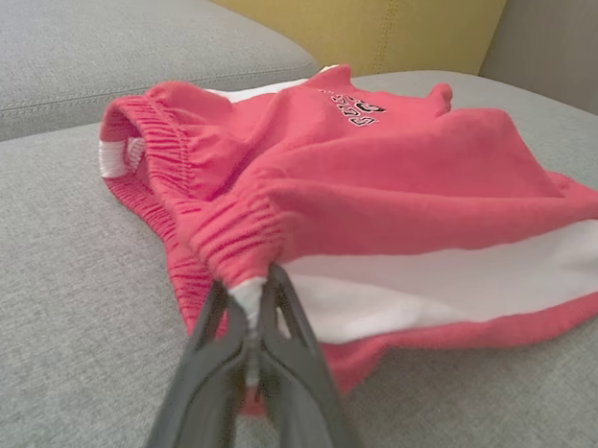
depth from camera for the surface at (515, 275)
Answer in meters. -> 0.196 meters.
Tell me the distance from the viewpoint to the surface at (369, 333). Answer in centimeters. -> 13.2 centimeters.
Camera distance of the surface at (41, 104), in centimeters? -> 43.4 centimeters.
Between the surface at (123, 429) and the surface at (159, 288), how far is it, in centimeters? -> 6.1 centimeters.
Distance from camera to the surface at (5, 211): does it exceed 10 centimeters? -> Yes.
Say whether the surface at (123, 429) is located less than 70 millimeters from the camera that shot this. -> No.
